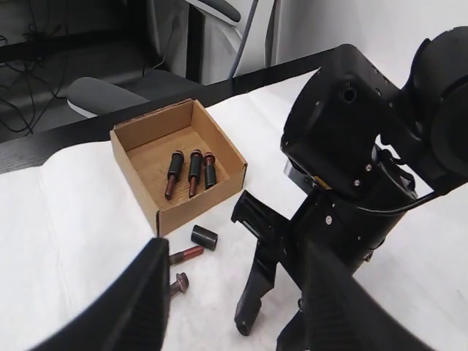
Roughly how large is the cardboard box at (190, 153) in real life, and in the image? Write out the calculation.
True size: about 14.4 cm
Opposite edges: (130, 185), (225, 135)
Size in the image = sqrt((225 - 130)^2 + (185 - 135)^2) = 107 px
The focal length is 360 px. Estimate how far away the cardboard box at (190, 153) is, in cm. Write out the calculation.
Depth = focal length * true size / size in the image = 360 * 14.4 / 107 = 48.4 cm
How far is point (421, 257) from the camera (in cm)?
44.1
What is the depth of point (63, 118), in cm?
156.4
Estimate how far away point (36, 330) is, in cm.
34.4
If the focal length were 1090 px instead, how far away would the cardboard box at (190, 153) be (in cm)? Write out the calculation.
Depth = focal length * true size / size in the image = 1090 * 14.4 / 107 = 146.7 cm
